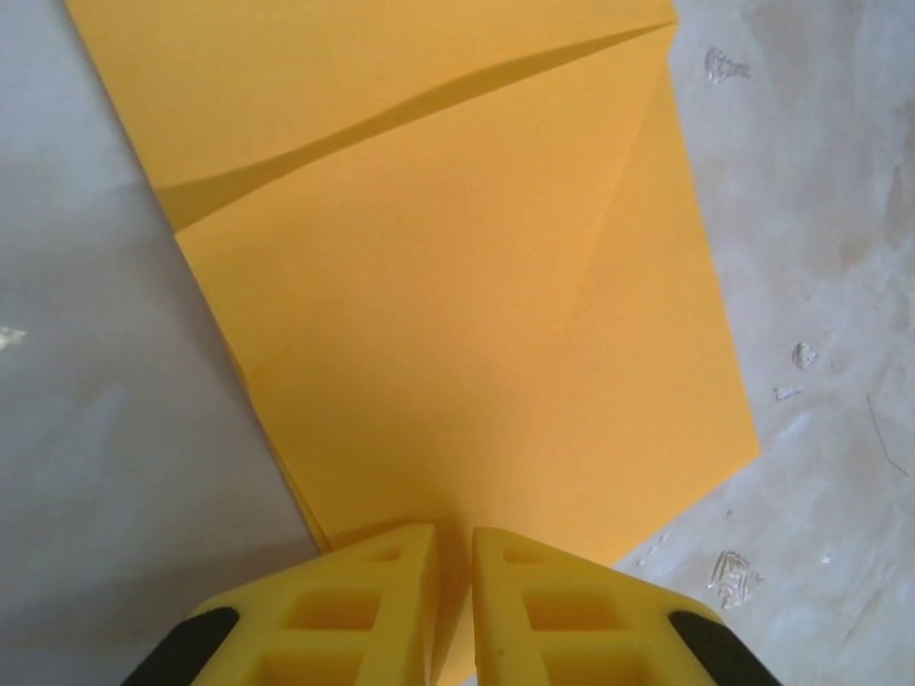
How far laterally do the gripper fingers have to travel to be aligned with the paper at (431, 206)?

Left 0.004 m

In the gripper's frame of reference, is the paper up or down from the jaws' axis, and how much?

Up 0.053 m

